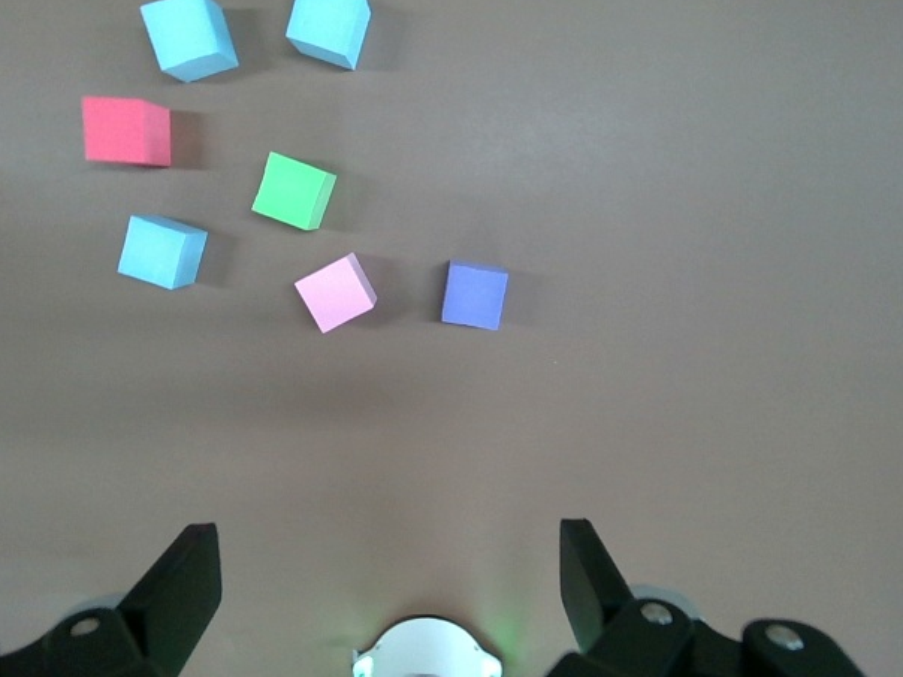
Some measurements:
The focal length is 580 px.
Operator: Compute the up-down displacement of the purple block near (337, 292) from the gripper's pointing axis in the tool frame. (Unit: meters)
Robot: up: 0.039 m
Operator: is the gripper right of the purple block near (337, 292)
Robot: yes
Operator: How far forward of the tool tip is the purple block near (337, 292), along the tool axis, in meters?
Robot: 0.438 m
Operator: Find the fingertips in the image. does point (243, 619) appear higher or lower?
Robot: lower
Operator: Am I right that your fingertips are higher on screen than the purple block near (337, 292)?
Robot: no
